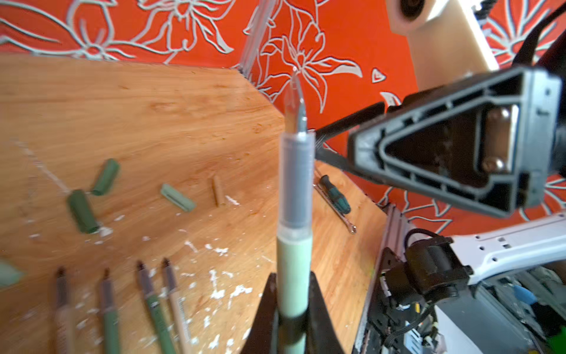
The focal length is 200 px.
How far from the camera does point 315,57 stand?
660 millimetres

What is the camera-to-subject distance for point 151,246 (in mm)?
262

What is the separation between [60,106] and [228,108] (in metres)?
0.315

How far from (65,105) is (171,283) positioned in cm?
33.2

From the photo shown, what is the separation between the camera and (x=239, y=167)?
1.420 ft

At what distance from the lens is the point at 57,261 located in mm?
212

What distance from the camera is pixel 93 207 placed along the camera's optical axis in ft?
0.846

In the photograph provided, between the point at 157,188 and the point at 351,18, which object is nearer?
the point at 157,188

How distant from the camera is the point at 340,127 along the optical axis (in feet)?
0.524

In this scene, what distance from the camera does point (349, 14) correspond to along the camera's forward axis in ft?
1.883

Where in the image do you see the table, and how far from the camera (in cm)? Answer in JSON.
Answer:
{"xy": [153, 107], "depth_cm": 41.9}

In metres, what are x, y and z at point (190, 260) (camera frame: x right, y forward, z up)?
(-0.134, 0.273, -0.116)

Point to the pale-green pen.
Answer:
(294, 196)

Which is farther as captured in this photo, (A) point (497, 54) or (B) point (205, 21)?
(B) point (205, 21)

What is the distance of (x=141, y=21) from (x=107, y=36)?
8.0 cm

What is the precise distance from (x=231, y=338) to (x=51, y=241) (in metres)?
0.227

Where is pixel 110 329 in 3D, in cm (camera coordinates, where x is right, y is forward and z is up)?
(-17.3, 19.4, -14.5)

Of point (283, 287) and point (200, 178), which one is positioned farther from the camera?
point (200, 178)

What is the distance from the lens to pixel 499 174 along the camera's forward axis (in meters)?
0.092
